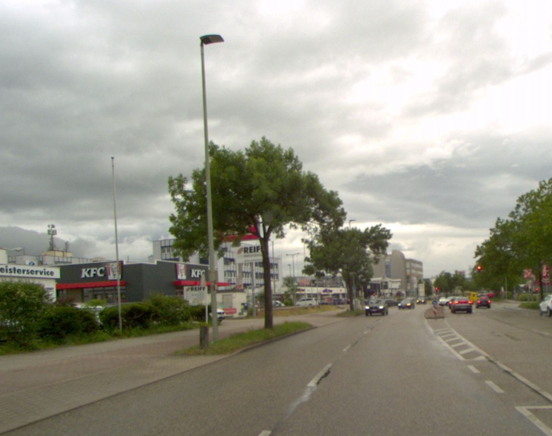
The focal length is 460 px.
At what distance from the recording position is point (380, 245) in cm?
4544

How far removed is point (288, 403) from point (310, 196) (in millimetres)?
15654

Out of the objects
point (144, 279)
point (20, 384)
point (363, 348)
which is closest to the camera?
point (20, 384)

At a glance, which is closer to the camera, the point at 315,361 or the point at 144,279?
the point at 315,361

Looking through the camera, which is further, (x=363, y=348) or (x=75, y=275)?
(x=75, y=275)

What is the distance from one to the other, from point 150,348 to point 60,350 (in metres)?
3.02

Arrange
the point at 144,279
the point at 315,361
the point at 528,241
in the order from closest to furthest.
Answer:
the point at 315,361 → the point at 528,241 → the point at 144,279

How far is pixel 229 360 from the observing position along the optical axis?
1373cm

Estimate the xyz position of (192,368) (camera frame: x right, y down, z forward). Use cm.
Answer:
(-204, 386, 1210)

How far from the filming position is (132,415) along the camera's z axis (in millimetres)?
7374

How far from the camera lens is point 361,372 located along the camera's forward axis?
32.9 ft

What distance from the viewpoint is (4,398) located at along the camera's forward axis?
29.5 ft

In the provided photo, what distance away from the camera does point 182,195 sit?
19382mm

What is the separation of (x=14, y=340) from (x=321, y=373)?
11.5m

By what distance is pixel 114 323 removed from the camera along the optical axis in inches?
817

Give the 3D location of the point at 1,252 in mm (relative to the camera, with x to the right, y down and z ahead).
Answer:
(-14778, 2291, 30055)

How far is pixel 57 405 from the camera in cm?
827

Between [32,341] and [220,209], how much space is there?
7.51 meters

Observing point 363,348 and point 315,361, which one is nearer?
point 315,361

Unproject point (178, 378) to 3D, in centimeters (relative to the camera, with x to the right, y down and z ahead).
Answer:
(-211, 362, 1071)

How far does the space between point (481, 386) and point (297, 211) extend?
39.1 feet

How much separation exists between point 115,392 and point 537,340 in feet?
45.0

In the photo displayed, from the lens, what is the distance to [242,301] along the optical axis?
4633 centimetres
